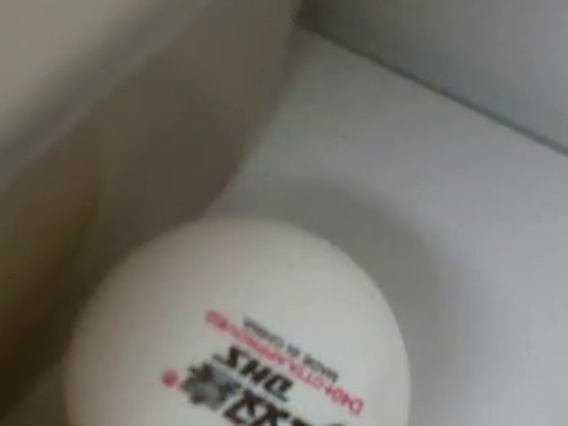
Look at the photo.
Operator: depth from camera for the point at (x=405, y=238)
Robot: 190 mm.
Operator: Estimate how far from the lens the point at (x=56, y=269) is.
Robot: 146 mm.
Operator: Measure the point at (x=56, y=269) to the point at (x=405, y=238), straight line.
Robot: 61 mm.
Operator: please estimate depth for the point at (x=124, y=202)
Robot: 155 mm.
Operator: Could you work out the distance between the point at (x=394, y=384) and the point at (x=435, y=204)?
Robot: 58 mm.
